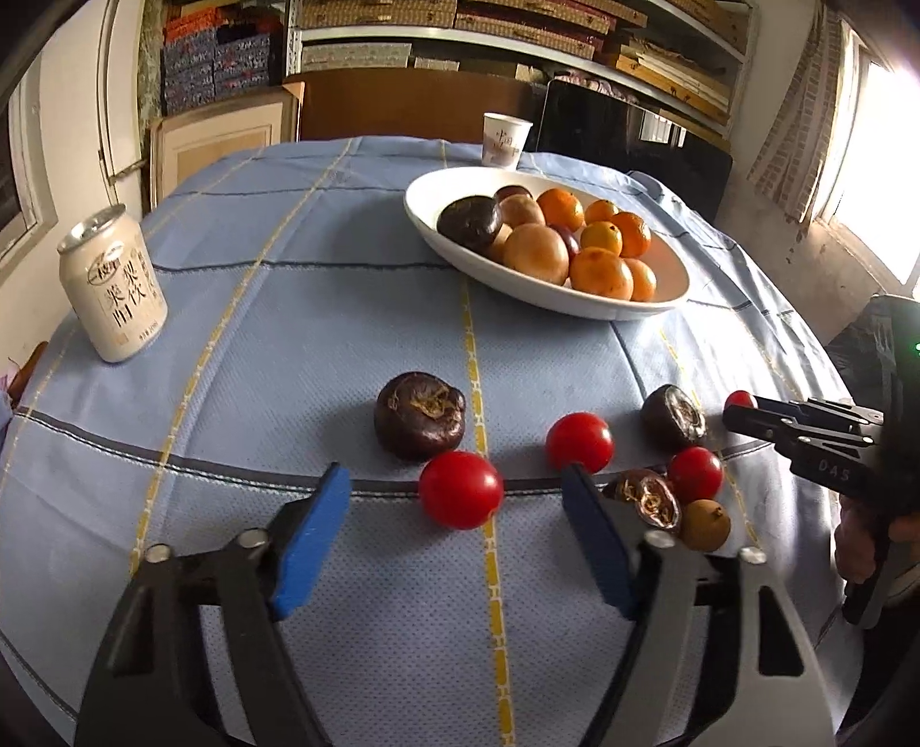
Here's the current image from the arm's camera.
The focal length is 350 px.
[INFO] width of the red tomato at (x=460, y=489): 3.0 centimetres
[INFO] estimated width of the big dark fruit at (x=418, y=417): 4.0 centimetres
[INFO] the paper cup at (x=505, y=147) to the red tomato at (x=460, y=489) straight line: 48.9 centimetres
[INFO] the tan fruit at (x=706, y=524) ↔ the big dark fruit at (x=418, y=417) distance: 13.9 centimetres
